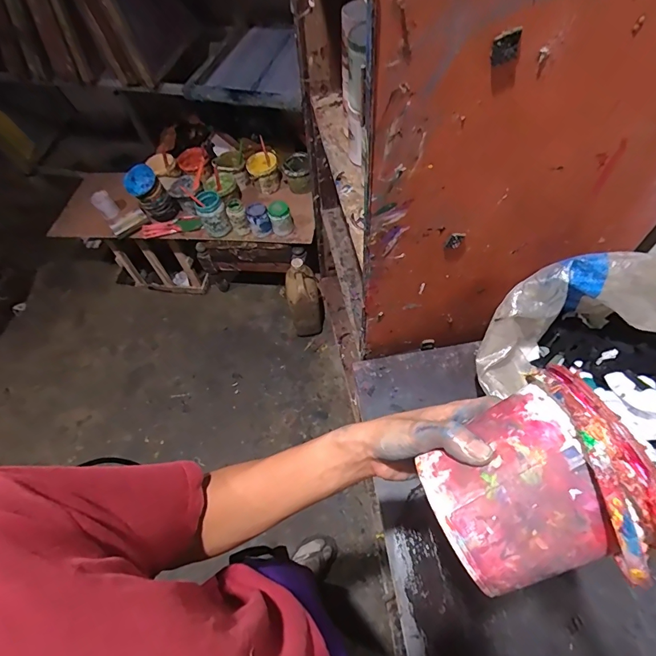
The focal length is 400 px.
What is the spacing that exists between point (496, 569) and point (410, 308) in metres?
0.546

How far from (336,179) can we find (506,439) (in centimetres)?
86.4

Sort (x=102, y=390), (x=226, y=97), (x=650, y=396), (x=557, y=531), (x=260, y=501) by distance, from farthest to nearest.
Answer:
(x=102, y=390)
(x=226, y=97)
(x=650, y=396)
(x=260, y=501)
(x=557, y=531)

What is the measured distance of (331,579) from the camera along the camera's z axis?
1301 mm

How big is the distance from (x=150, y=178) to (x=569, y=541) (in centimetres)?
197.2

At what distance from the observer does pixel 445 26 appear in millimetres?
371

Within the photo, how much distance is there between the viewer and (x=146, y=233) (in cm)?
182.7

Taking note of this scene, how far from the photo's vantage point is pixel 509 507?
0.827 ft

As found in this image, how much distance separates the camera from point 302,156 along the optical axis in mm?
1669

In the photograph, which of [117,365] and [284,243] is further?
[117,365]

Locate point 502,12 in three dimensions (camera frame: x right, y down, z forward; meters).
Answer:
(0.160, -0.289, 0.370)

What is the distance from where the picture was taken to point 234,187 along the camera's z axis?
5.699 ft

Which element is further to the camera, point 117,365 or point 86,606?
point 117,365

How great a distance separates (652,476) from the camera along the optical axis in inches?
8.91

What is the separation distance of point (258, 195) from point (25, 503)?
5.804 ft

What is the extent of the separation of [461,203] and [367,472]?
389mm

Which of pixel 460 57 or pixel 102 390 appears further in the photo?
pixel 102 390

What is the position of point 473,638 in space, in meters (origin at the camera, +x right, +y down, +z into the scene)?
(0.207, 0.443, 0.576)

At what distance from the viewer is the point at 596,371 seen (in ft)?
2.278

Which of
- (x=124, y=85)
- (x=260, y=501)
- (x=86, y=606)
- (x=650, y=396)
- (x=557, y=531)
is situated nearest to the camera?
(x=86, y=606)

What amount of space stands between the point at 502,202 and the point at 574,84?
0.159 meters

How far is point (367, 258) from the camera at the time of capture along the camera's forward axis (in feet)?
2.047

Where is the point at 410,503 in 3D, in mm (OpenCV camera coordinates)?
(140, 296, 682)
